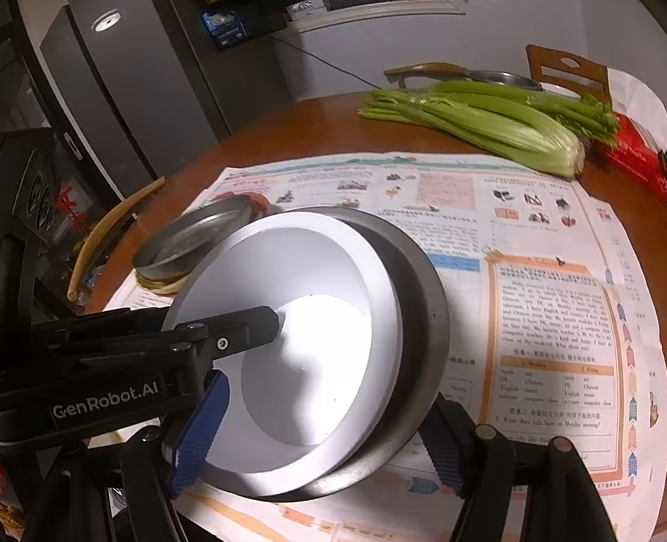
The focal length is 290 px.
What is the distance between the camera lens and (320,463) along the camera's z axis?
0.227 ft

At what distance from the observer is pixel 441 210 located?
10.30 inches

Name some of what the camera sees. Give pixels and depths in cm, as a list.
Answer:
- white bowl [321, 297]: 14.0 cm
- metal bowl [421, 306]: 9.6 cm
- fridge [131, 88]: 76.1 cm

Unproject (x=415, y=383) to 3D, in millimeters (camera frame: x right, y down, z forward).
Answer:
(26, 35, 84)

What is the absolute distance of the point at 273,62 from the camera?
1148 mm

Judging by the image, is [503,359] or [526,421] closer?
[526,421]

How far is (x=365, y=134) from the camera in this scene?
1.420ft

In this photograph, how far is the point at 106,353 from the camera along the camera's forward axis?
0.213 ft

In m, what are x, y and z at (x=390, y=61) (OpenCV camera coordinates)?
(0.279, -0.989, 1.091)

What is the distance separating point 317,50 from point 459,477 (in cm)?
156.0

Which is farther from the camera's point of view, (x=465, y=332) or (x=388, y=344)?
(x=465, y=332)

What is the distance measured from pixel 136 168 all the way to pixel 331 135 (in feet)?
3.919

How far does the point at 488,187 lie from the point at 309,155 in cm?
26.4

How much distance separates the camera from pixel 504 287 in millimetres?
189

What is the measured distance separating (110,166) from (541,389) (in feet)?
5.902

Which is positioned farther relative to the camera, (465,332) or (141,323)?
(465,332)

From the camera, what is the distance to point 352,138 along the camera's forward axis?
43.5cm

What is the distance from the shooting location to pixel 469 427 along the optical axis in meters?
0.072
